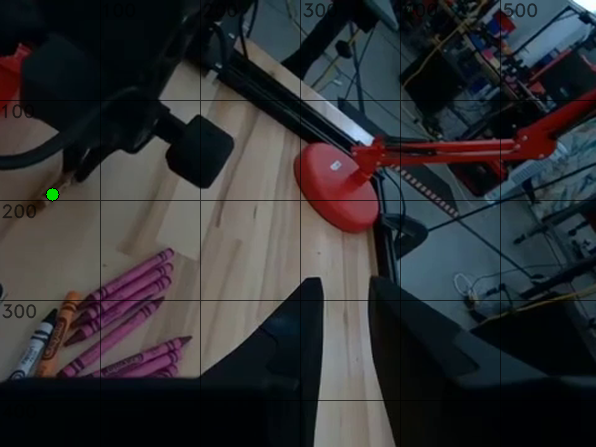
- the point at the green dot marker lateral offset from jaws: 205 millimetres left
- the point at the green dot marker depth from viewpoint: 305 millimetres
